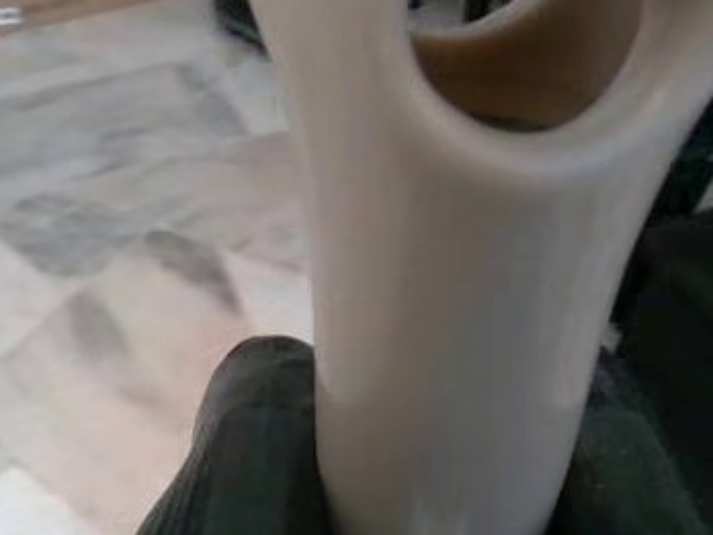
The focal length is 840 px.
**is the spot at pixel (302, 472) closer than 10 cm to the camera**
yes

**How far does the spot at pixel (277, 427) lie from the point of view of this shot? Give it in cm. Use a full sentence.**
The camera is separated from the spot at pixel (277, 427) by 6.9 cm.

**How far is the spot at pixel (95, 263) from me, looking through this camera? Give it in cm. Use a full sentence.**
The z-distance from the camera to the spot at pixel (95, 263) is 116.2 cm.

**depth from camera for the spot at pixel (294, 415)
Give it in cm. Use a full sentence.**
The z-distance from the camera to the spot at pixel (294, 415) is 7.1 cm.

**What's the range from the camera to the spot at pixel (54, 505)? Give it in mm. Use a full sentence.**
The spot at pixel (54, 505) has a depth from the camera of 887 mm.

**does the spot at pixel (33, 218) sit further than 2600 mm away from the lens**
no

